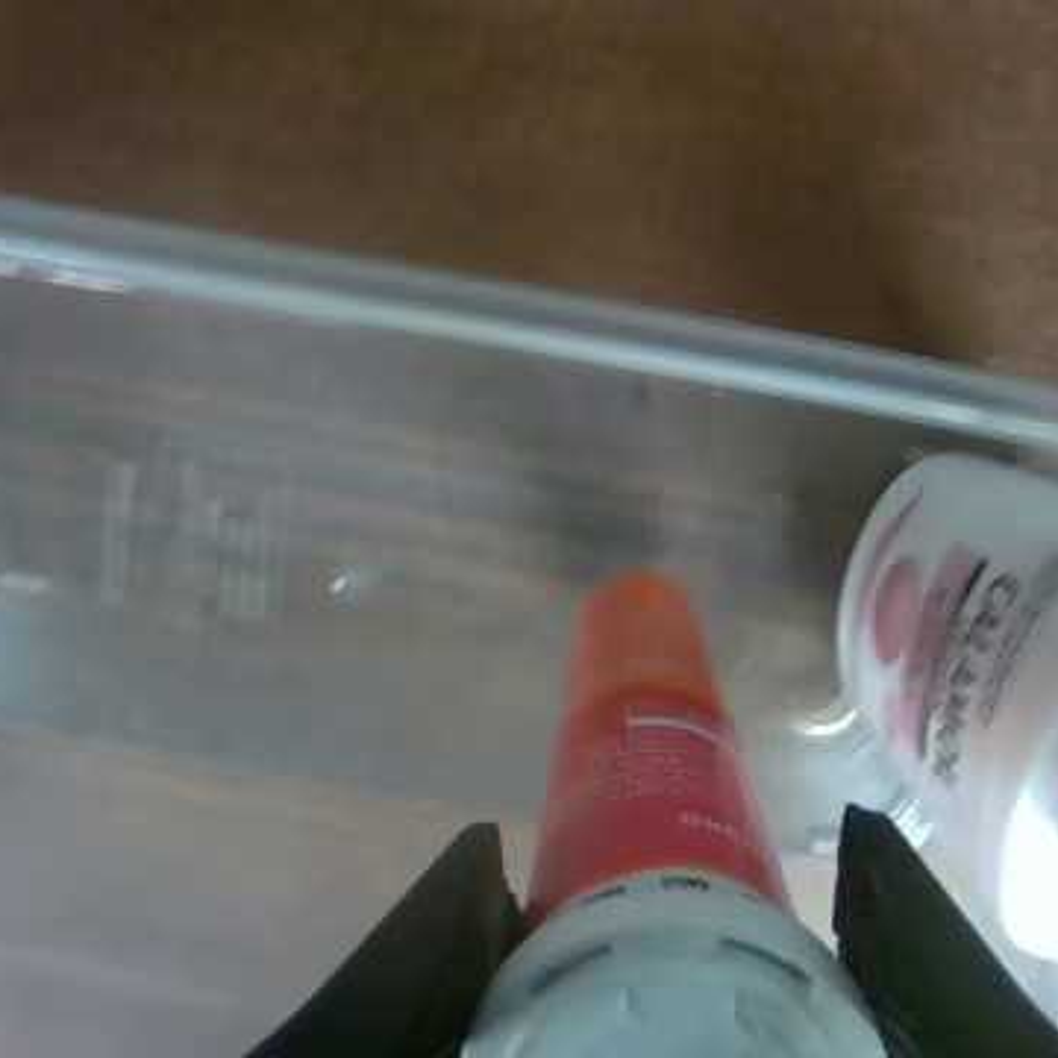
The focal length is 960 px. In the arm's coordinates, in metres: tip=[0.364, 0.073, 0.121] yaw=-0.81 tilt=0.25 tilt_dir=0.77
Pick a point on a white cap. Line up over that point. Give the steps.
White cap: pixel (662, 974)
Spot straight below the gripper: (636, 584)
Error right in the picture ≈ 0.002 m
Error up in the picture ≈ 0.006 m (as if seen from straight overhead; perspective puts the point's pixel below the landing spot)
Picture right, in the arm's axes = (cos(yaw), sin(yaw)) = (cos(-0.81), sin(-0.81)) = (0.689, -0.724)
Picture up, in the arm's axes = (-sin(yaw), cos(yaw)) = (0.724, 0.689)
Move = error right · picture right + error up · picture up = 0.002 · (0.689, -0.724) + 0.006 · (0.724, 0.689) = (0.006, 0.003) m
Target = tip + move = (0.364, 0.073) + (0.006, 0.003) = (0.370, 0.076) m
Distance to move = √(0.006² + 0.003²) = 0.007 m
Lined up to begin with (within 0.02 m)? 0.007 < 0.02, so yes
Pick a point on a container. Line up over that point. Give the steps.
Container: pixel (260, 474)
Spot straight below the gripper: (636, 584)
Error right in the picture ≈ -0.088 m
Error up in the picture ≈ 0.023 m
Picture right, in the arm's axes = (cos(yaw), sin(yaw)) = (cos(-0.81), sin(-0.81)) = (0.689, -0.724)
Picture up, in the arm's axes = (-sin(yaw), cos(yaw)) = (0.724, 0.689)
Move = error right · picture right + error up · picture up = -0.088 · (0.689, -0.724) + 0.023 · (0.724, 0.689) = (-0.044, 0.080) m
Target = tip + move = (0.364, 0.073) + (-0.044, 0.080) = (0.320, 0.153) m
Distance to move = √((-0.044)² + 0.080²) = 0.091 m
Lined up to begin with (within 0.02 m)? 0.091 ≥ 0.02, so no
